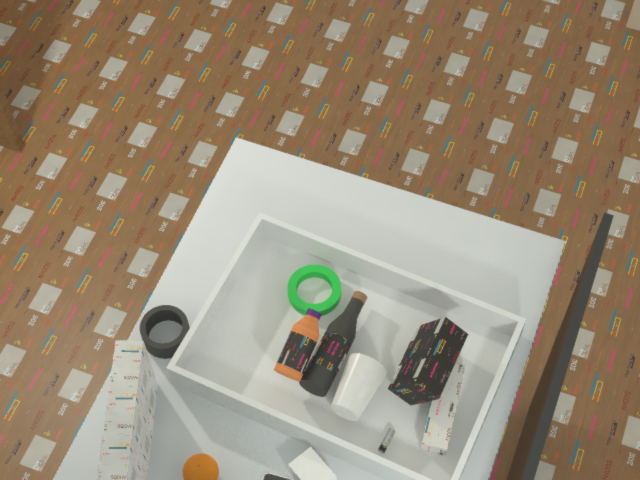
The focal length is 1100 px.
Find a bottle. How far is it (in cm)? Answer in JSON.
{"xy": [333, 348], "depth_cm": 218.2}
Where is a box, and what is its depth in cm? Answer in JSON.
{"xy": [443, 414], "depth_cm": 213.0}
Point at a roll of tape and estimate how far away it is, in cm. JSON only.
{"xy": [314, 273], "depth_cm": 232.0}
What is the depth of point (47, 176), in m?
3.578
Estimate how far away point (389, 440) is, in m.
2.130
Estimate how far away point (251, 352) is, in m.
2.245
